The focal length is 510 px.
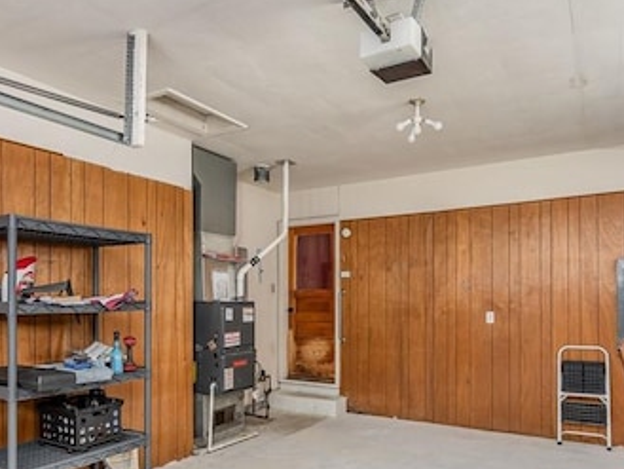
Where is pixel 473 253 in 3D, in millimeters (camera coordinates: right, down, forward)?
(1722, 221, 5351)

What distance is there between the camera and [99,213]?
146 inches

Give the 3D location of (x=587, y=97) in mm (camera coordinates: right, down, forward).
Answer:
(1963, -949, 3711)

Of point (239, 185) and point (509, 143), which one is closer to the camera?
point (509, 143)

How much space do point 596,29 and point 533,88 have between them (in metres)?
0.74

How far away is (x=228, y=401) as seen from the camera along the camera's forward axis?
4738mm

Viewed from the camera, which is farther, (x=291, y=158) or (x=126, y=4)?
(x=291, y=158)

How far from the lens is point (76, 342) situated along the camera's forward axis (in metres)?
3.40

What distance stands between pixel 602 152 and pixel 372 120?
234cm

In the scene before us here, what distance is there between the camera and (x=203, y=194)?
4.82 metres

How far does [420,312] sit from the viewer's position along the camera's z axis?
559cm

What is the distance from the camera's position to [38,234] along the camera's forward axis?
296 centimetres

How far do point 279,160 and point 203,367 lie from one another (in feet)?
7.24

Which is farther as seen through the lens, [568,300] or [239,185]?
[239,185]

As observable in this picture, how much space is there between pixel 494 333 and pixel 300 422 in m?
2.29

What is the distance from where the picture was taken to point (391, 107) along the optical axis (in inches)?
154

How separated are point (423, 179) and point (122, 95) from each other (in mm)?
3319

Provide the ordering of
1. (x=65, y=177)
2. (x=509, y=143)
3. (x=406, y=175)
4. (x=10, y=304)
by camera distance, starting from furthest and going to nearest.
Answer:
1. (x=406, y=175)
2. (x=509, y=143)
3. (x=65, y=177)
4. (x=10, y=304)

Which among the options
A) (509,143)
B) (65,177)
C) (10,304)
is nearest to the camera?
(10,304)

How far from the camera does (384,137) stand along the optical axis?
4.61 metres

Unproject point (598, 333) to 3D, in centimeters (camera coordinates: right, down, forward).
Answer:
(271, 94, 462)

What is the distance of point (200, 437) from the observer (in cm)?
452

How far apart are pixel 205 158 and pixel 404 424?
342 cm
